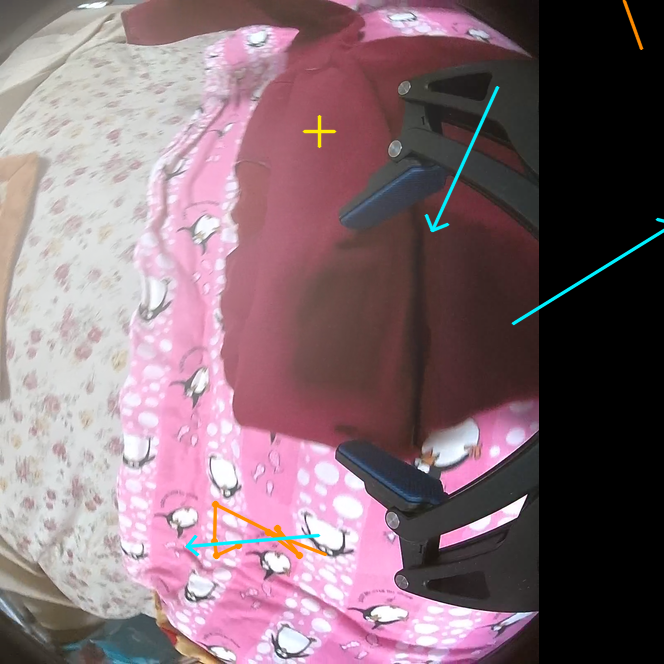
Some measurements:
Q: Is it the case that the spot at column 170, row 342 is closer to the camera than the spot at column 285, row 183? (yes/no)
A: No
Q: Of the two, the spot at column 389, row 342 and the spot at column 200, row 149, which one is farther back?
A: The spot at column 200, row 149
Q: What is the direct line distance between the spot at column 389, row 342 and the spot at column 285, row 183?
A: 14.2cm
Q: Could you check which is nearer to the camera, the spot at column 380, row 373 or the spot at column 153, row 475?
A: The spot at column 380, row 373
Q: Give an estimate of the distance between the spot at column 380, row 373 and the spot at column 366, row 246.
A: 7.1cm
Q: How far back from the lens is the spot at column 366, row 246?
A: 13.2cm
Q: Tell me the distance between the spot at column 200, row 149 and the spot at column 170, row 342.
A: 28.2cm
